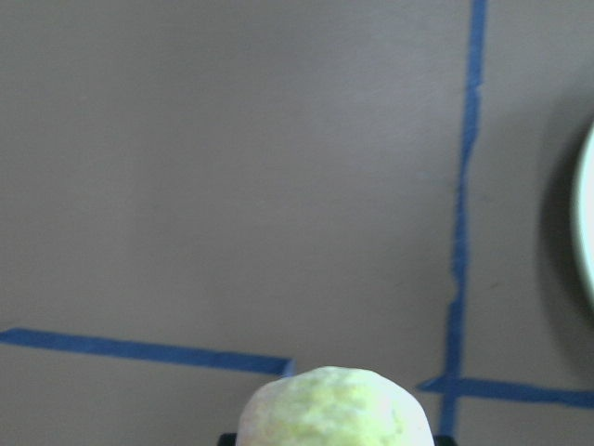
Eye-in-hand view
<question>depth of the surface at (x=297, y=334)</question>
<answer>About 24.9 centimeters.</answer>
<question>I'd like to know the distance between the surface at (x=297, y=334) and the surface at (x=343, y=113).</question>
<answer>About 13.7 centimeters.</answer>
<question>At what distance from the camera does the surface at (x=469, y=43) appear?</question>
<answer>About 27.5 centimeters.</answer>
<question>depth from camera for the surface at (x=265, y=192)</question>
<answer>About 26.3 centimeters.</answer>
